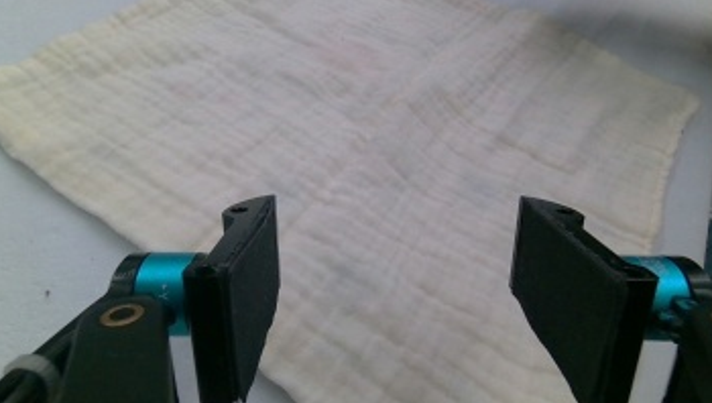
Q1. How far away from the viewer does the fabric located at [401, 167] sit? A rough figure will do.
A1. 21 cm

Q2. Is it more than 10 cm from the camera to point [3, 90]? Return a boolean.
A2. True

Q3. Let me know the depth of point [668, 141]. A rough figure will do.
A3. 26 cm

